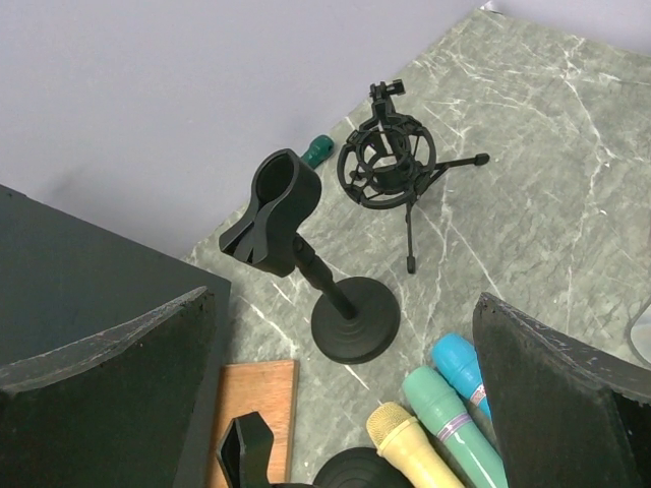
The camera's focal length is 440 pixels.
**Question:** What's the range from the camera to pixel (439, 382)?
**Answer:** 16.6 inches.

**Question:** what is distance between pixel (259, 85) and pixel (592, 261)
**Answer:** 19.3 inches.

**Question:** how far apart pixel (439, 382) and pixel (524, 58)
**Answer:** 21.0 inches.

